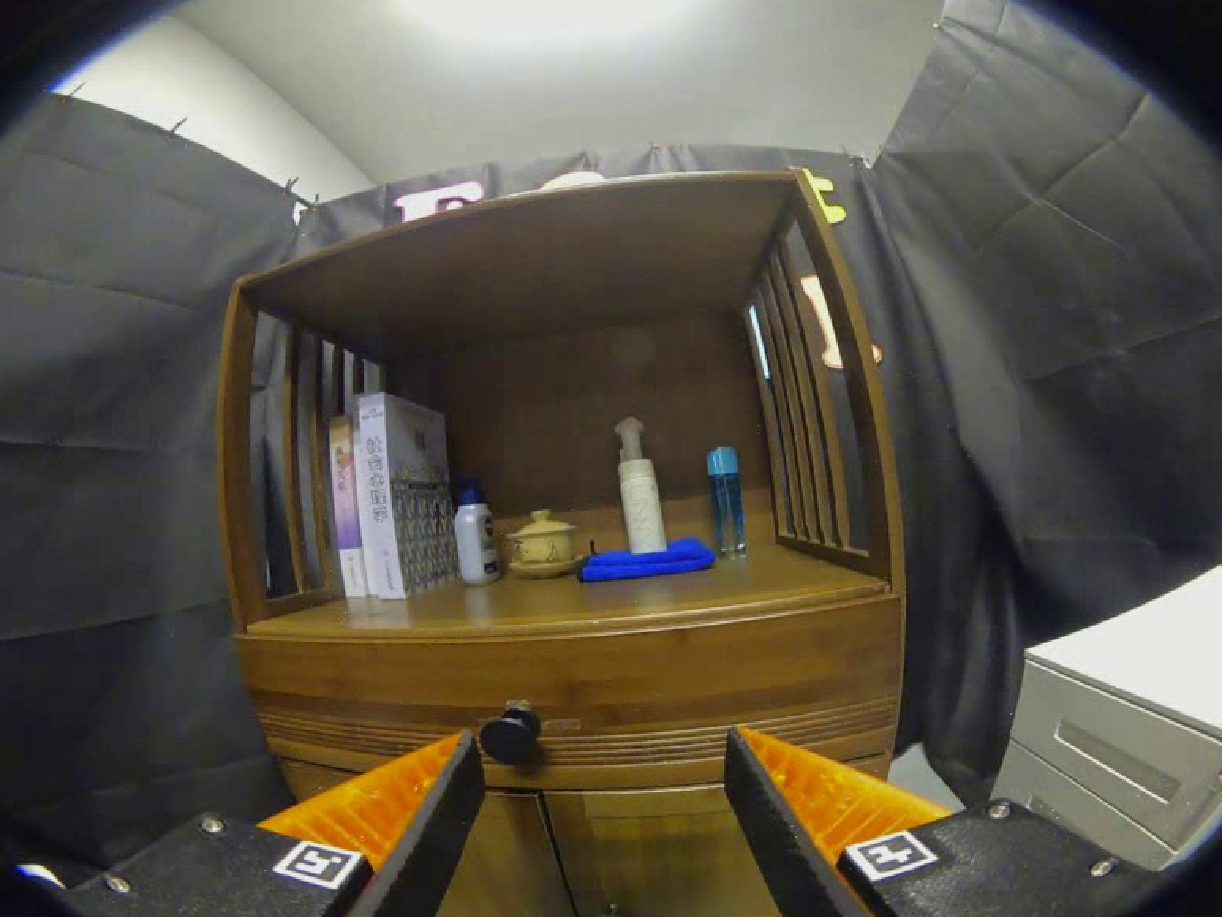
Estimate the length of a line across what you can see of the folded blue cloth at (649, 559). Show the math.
Physical size ≈ 13.8 cm
Opposite edges: (579, 569), (714, 551)
Size in the image = sqrt((714 - 579)^2 + (569 - 551)^2) = 136 px
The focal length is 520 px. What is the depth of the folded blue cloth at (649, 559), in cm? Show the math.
Depth = focal length * physical size / size in the image = 520 * 13.8 / 136 = 52.8 cm
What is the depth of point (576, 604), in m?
0.412
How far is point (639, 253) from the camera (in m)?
0.463
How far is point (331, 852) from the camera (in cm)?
6.4
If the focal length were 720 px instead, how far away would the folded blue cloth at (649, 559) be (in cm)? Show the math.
Depth = focal length * physical size / size in the image = 720 * 13.8 / 136 = 73.1 cm
